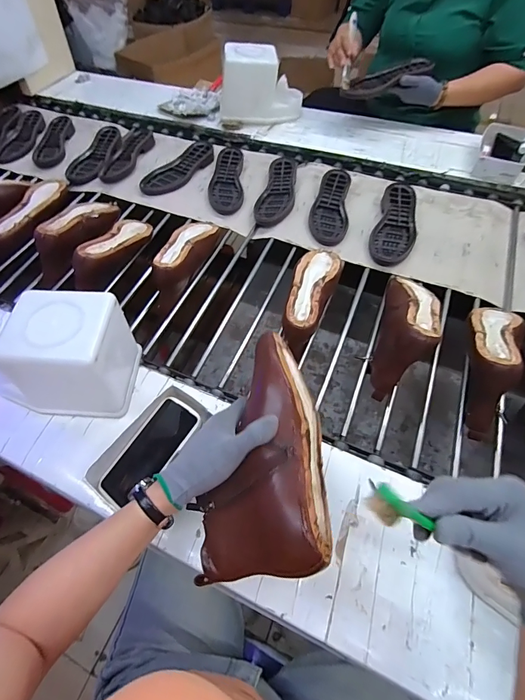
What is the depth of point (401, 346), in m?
0.619
